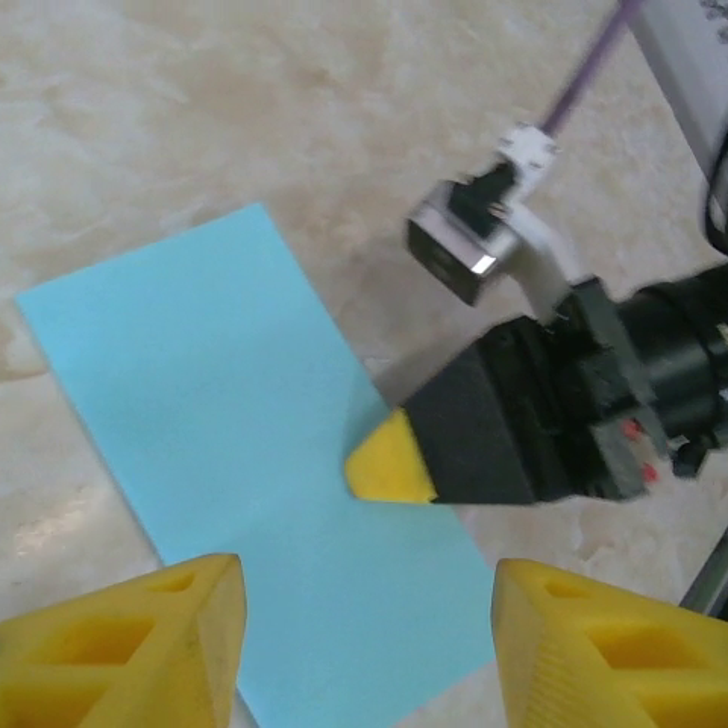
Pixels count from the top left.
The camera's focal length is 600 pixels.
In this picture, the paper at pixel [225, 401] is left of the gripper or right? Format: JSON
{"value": "left"}
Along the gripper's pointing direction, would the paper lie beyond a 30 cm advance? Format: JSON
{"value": false}
